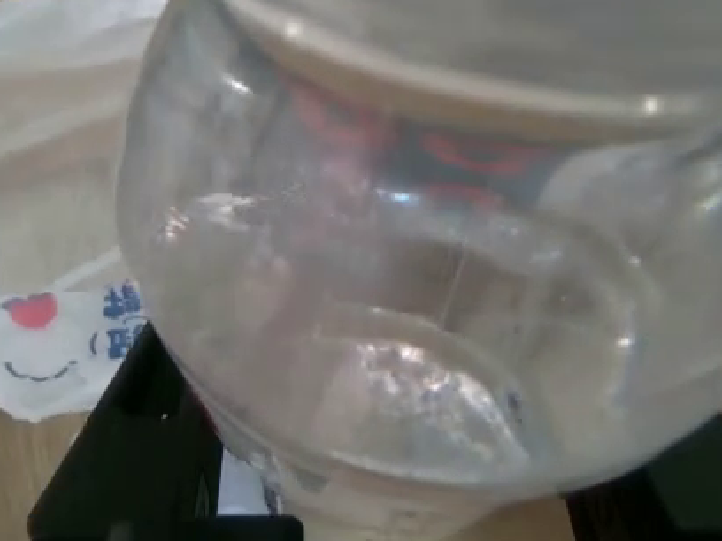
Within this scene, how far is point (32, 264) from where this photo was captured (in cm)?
36.1

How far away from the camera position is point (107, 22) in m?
0.358

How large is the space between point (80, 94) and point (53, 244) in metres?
0.103

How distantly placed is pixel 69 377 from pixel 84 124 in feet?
0.675

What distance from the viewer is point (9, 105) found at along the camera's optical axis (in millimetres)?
349

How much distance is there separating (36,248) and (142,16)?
6.58 inches

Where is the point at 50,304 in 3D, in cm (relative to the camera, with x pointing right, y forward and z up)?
(-19.4, 34.7, -2.2)

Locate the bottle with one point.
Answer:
[466,253]

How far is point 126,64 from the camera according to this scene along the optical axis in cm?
37.0

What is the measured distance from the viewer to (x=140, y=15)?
0.361 m

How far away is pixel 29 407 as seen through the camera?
0.247m

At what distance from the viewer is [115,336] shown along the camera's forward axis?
0.346m

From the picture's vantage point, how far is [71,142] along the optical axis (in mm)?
395

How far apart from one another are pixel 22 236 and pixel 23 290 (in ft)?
0.143

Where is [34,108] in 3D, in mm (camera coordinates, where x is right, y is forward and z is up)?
(-213, 362, 106)
